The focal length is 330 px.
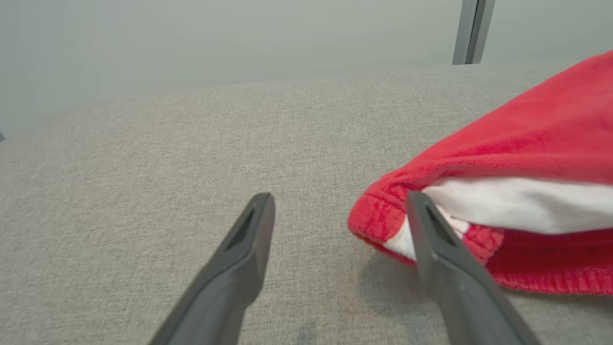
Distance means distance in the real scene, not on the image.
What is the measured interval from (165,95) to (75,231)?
214 mm

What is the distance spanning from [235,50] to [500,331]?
26.42 inches

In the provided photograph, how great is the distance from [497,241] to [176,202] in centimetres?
19.1

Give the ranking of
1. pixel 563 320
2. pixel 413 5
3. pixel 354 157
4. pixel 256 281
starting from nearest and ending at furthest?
pixel 256 281 → pixel 563 320 → pixel 354 157 → pixel 413 5

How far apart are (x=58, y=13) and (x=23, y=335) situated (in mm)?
635

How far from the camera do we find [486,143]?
133 mm

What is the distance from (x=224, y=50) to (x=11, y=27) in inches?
14.33

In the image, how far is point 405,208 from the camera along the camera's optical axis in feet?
0.37

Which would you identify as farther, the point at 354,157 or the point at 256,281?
the point at 354,157

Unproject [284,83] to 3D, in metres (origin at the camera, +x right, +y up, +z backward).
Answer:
(-0.024, 0.101, -0.385)

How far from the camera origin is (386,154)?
0.768 feet

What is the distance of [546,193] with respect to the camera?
10.7cm

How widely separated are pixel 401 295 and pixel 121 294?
14.1 cm

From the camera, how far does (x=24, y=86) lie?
695mm

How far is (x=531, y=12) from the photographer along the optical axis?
1.961 feet

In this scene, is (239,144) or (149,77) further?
(149,77)

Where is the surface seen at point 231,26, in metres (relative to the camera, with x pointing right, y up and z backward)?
(-0.135, 0.264, -0.625)

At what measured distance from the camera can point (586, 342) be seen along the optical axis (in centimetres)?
12.4

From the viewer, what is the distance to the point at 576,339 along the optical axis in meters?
0.13

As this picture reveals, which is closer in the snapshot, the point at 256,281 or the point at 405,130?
the point at 256,281

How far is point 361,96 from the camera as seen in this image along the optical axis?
0.32 metres

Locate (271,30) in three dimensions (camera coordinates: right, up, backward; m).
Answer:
(-0.062, 0.261, -0.628)

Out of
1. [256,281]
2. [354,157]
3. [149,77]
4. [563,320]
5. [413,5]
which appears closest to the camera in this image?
[256,281]
